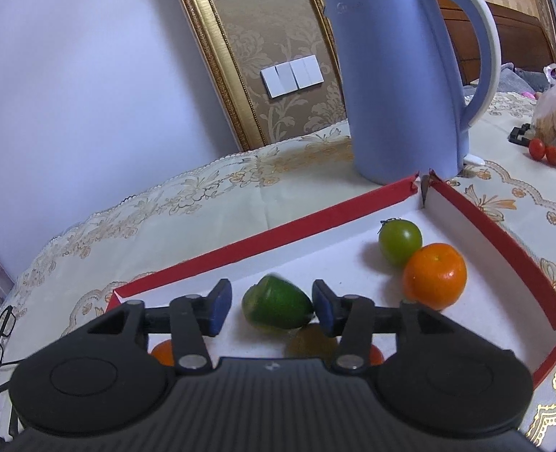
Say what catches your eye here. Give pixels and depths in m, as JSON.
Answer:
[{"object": "red tray", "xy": [493, 228], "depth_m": 0.143}, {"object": "blurred green fruit", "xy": [276, 308], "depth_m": 0.136}]

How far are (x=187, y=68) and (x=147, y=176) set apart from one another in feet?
1.20

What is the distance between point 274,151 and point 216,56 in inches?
14.46

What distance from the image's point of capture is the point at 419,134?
0.751 ft

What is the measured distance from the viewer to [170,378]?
0.06 m

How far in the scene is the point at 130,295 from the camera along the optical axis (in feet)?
0.75

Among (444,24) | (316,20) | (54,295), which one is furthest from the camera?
(316,20)

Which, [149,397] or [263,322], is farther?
[263,322]

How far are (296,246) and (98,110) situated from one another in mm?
801

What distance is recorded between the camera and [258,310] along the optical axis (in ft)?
0.45

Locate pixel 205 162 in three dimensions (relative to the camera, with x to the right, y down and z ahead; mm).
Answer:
(-235, -205, 830)

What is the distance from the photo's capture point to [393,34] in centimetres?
18.2

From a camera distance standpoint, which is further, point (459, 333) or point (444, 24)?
point (444, 24)

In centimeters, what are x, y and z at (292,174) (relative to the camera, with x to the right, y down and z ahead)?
(2.0, -7.2, 37.4)

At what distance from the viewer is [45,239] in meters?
0.75

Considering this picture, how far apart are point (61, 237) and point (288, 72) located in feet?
2.57

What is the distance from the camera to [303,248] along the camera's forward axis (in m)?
0.23

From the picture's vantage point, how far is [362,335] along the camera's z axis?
7.3 cm
